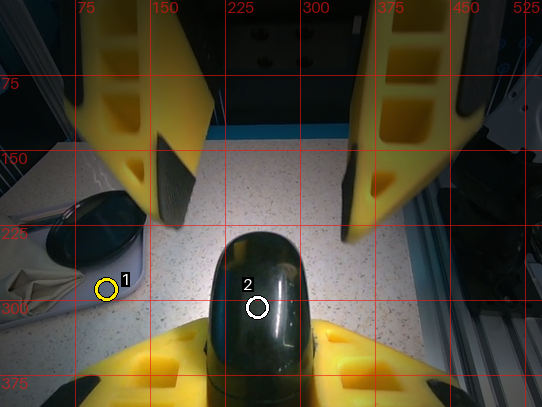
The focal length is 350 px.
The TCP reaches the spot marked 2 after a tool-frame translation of 0.1 cm to the left, 3.0 cm up and 2.0 cm back.
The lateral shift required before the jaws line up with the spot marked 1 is 20.2 cm to the left.
